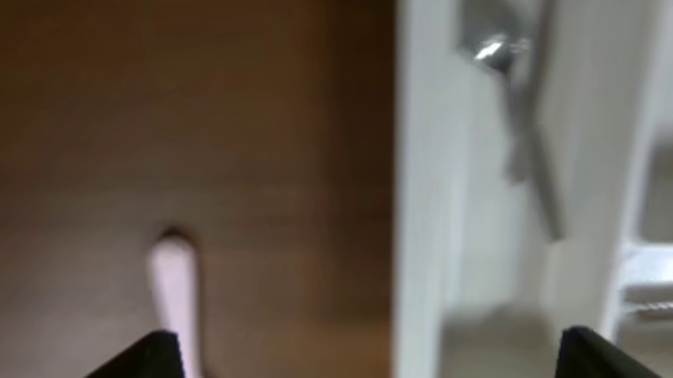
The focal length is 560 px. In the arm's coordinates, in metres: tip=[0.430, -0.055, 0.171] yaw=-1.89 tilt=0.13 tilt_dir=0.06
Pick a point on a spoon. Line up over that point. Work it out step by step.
Spoon: pixel (171, 254)
Spot straight below the gripper: (391, 105)
Error right in the picture ≈ -0.115 m
Error up in the picture ≈ -0.084 m
Picture right, in the arm's axes = (cos(yaw), sin(yaw)) = (cos(-1.89), sin(-1.89)) = (-0.314, -0.949)
Picture up, in the arm's axes = (-sin(yaw), cos(yaw)) = (0.949, -0.314)
Move = error right × picture right + error up × picture up = -0.115 × (-0.314, -0.949) + (-0.084) × (0.949, -0.314) = (-0.044, 0.136) m
Target = tip + move = (0.430, -0.055) + (-0.044, 0.136) = (0.386, 0.081) m
Length of the move = √((-0.044)² + 0.136²) = 0.143 m
Already lined up (within 0.02 m)? 0.143 ≥ 0.02, so no
